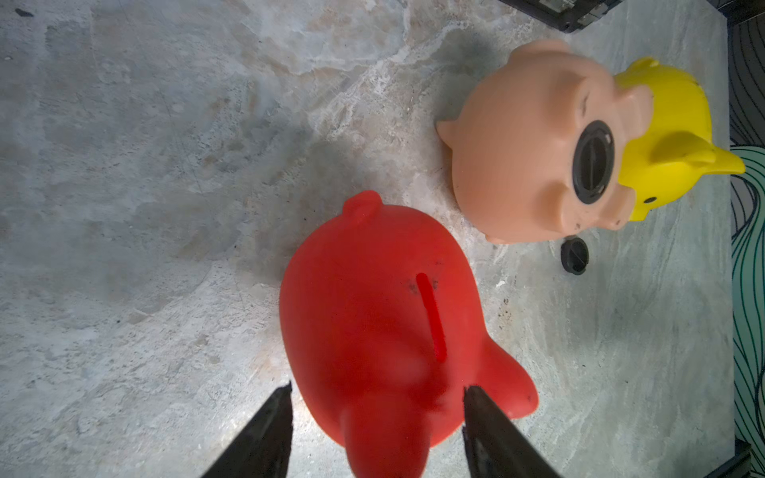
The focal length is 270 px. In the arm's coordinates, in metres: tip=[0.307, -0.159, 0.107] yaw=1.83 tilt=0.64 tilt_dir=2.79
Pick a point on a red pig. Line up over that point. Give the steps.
Red pig: at (373, 309)
Where the gripper would land: (376, 396)
Error right in the image ≈ 0.002 m
Error up in the image ≈ 0.027 m
Image right, in the arm's axes = (cos(yaw), sin(yaw)) = (cos(1.83), sin(1.83)) = (-0.256, 0.967)
Image up, in the arm's axes = (-sin(yaw), cos(yaw)) = (-0.967, -0.256)
Move = error right × image right + error up × image up = 0.002 × (-0.256, 0.967) + 0.027 × (-0.967, -0.256) = (-0.027, -0.005) m
New position = tip + move = (0.307, -0.159) + (-0.027, -0.005) = (0.280, -0.164) m
Length of the move = √((-0.027)² + (-0.005)²) = 0.027 m
Lined up before moving (within 0.02 m)? 0.027 ≥ 0.02, so no
